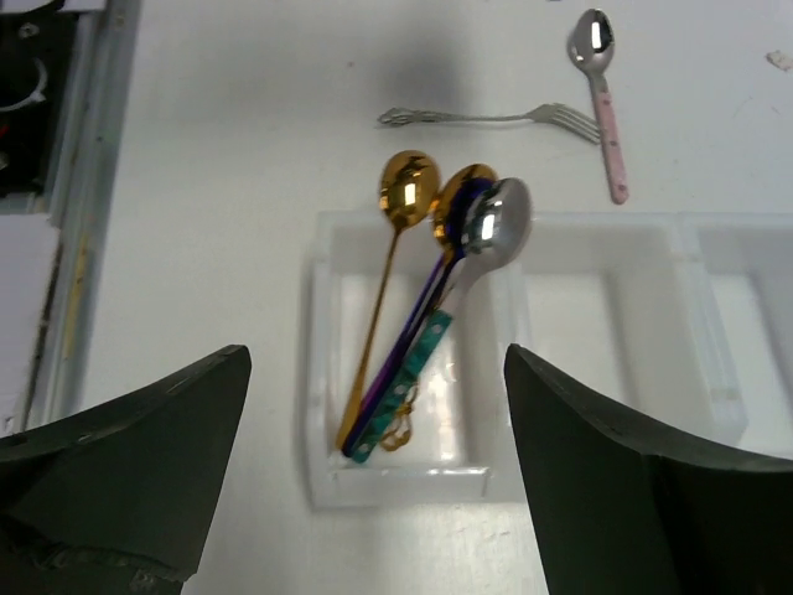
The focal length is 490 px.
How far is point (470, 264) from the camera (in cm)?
30.1
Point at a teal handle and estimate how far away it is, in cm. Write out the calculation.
Position in the image: (436, 327)
Edges: (357, 461), (444, 312)
Apparent span = sqrt((444 - 357)^2 + (461 - 312)^2) = 173 px
Physical span: about 11.4 cm
Depth = focal length * physical span / apparent span = 490 * 11.4 / 173 = 32.3 cm
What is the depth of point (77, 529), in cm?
7.0
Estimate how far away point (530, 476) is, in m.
0.124
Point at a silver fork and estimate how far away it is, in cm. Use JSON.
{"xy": [558, 114], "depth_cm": 45.1}
